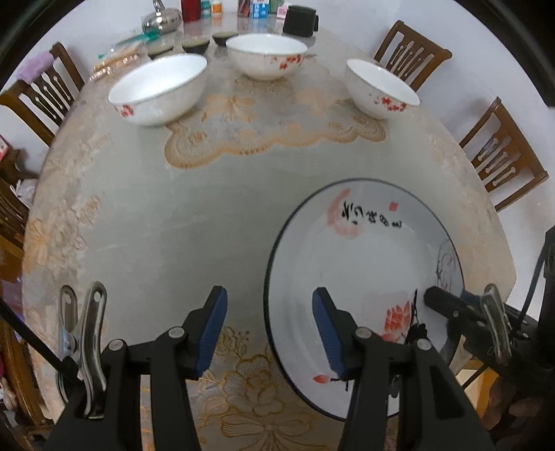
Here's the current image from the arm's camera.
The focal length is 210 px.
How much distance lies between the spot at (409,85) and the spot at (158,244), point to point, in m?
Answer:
1.269 meters
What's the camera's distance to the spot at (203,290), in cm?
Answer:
Roughly 15.9 centimeters from the viewpoint.
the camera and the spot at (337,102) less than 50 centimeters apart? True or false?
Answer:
true
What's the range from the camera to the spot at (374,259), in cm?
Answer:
15.8 centimeters or so.
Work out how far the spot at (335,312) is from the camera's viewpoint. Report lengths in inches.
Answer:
I'd estimate 3.6 inches.
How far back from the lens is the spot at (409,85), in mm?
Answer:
About 705 millimeters from the camera.
